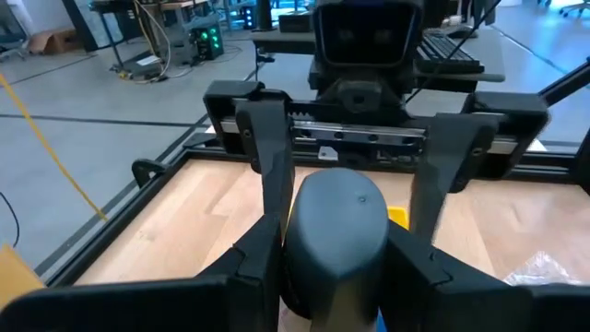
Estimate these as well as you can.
Q1. Tell me if the spot at pixel column 139, row 53 is farther away than the dark tube at pixel column 334, row 230.
A1. yes

Q2. what is distance of the spot at pixel column 397, row 74 to the camera
A2. The depth is 0.165 m.

Q3. Estimate the distance between the camera and the spot at pixel column 369, row 266.
A3. Somewhere near 0.070 m.

Q4. How far away does the spot at pixel column 256, row 239 sit from the point where this was shot?
A4. It's roughly 0.080 m from the lens.

Q5. The spot at pixel column 492, row 267 nearer to the lens than the spot at pixel column 456, row 210?
A5. yes

Q6. Check: the spot at pixel column 63, row 85 nearer than 9.5 m to camera?
A6. yes

Q7. Let me check the distance from the dark tube at pixel column 334, row 230 to the spot at pixel column 397, row 74.
A7. approx 0.123 m

